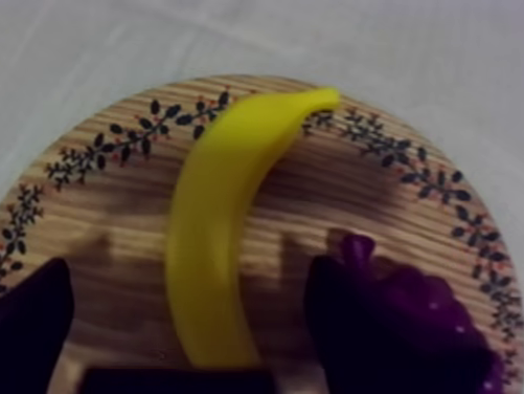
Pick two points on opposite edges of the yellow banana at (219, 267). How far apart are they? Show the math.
Physical size: about 12.4 cm
Opposite edges: (190, 363), (272, 93)
Size in the image = sqrt((272 - 190)^2 + (363 - 93)^2) = 282 px
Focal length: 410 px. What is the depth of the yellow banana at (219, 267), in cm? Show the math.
Distance = focal length * physical size / size in the image = 410 * 12.4 / 282 = 18.0 cm
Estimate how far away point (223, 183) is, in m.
0.167
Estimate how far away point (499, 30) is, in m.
0.199
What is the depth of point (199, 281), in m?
0.164
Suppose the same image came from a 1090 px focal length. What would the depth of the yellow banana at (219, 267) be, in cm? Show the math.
Distance = focal length * physical size / size in the image = 1090 * 12.4 / 282 = 47.9 cm
